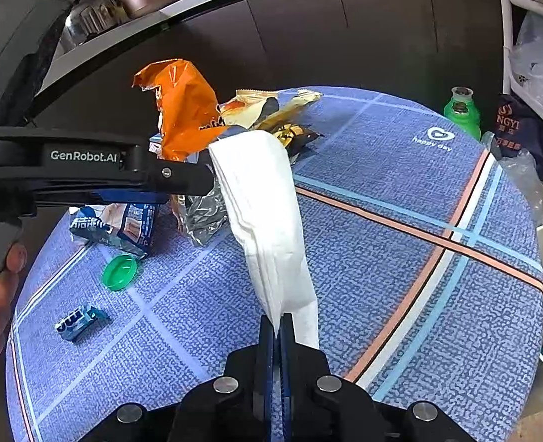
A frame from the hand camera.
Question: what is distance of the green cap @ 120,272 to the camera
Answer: 0.257 m

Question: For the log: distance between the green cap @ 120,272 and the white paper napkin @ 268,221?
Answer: 0.198 m

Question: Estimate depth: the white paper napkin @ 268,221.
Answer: 0.122 m

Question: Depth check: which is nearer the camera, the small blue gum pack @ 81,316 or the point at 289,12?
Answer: the small blue gum pack @ 81,316

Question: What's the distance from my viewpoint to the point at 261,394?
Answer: 0.074 m

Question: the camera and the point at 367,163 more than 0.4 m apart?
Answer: no

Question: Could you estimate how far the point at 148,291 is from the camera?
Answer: 0.235 m

